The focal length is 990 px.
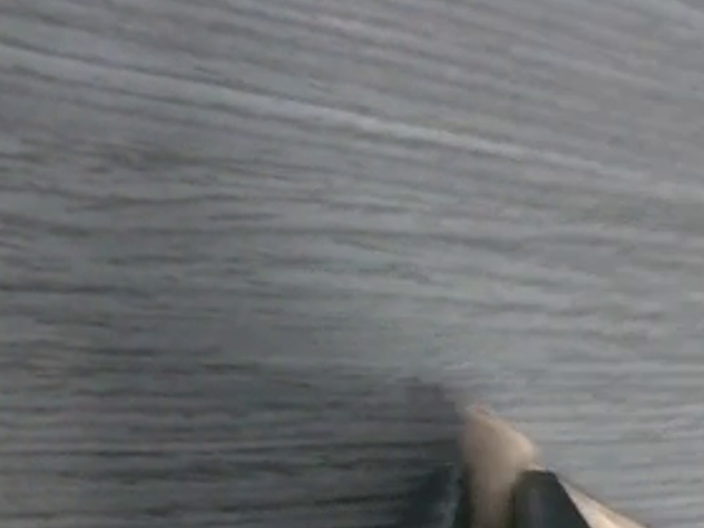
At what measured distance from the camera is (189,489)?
5.44 inches

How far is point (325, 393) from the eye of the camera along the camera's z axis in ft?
0.48

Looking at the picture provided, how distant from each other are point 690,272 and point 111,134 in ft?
0.32

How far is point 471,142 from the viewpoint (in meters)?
0.15

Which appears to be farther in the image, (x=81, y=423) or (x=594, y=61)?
(x=594, y=61)

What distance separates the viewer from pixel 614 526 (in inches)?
6.35

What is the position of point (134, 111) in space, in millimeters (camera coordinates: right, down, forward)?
(-28, -19, 137)

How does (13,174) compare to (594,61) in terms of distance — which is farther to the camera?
(594,61)

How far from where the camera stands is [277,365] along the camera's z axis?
0.14 metres

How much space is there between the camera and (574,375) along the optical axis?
0.16 m

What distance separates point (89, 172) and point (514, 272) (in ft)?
0.21

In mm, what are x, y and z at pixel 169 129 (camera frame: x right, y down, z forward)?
(-23, -17, 139)

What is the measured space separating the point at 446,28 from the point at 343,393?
57mm

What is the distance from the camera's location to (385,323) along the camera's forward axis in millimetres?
148

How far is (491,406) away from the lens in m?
0.15

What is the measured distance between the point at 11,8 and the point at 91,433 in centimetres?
5.4

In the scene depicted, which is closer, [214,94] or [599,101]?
[214,94]

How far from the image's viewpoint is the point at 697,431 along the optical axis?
6.67 inches

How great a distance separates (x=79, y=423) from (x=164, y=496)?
15 mm

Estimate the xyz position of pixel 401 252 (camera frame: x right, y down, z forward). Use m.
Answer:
(0.008, -0.002, 0.149)

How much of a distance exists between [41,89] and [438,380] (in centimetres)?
6.7
